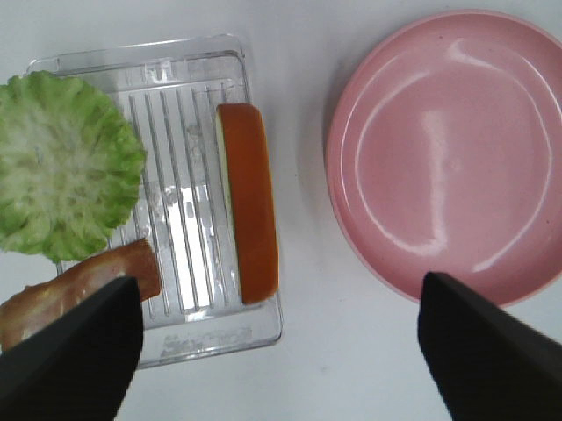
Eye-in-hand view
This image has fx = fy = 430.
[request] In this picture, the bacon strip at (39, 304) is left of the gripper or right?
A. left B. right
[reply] A
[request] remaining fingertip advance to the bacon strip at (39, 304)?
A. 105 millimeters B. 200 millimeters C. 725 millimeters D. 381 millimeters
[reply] A
